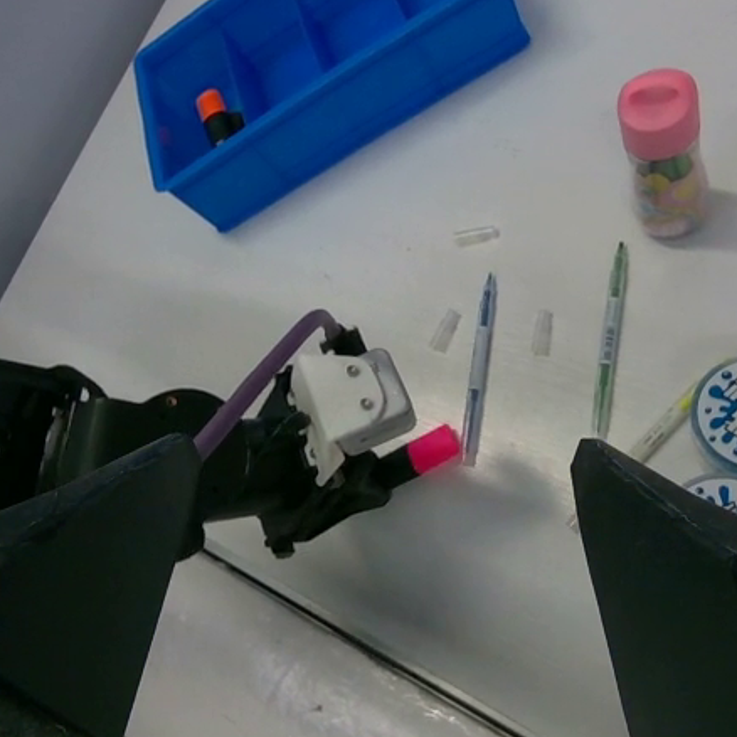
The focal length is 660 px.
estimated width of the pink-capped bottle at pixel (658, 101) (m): 0.04
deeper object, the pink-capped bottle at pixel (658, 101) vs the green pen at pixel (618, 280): green pen
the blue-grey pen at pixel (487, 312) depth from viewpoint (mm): 492
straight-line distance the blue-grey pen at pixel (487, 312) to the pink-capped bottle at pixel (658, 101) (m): 0.19
